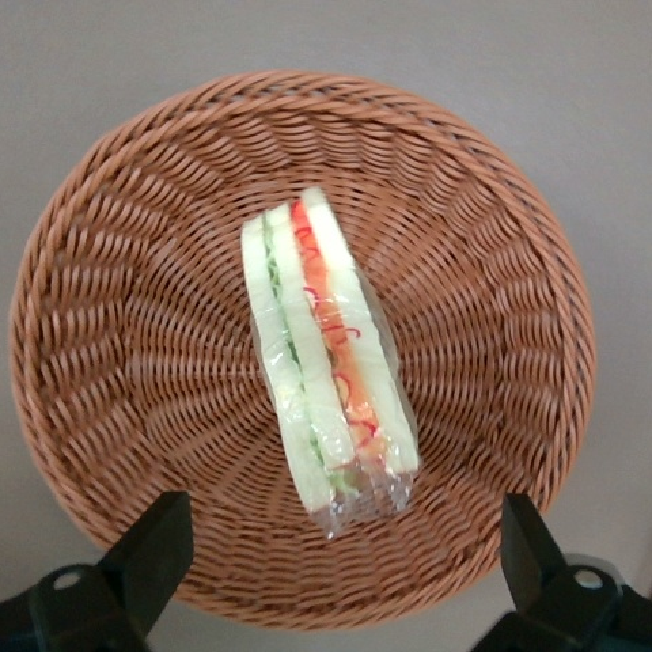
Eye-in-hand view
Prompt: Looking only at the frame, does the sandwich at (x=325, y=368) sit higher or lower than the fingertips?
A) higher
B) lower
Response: A

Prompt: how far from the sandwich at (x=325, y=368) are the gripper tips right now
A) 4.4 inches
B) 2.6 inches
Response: B

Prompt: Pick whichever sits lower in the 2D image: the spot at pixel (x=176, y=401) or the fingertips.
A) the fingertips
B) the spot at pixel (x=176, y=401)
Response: A

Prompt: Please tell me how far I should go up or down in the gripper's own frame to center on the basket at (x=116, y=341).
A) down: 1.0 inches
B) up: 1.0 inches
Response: B

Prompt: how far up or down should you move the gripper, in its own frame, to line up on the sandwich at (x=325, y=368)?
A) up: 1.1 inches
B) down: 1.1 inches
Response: A

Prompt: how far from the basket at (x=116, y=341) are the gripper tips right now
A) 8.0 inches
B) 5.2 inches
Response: A

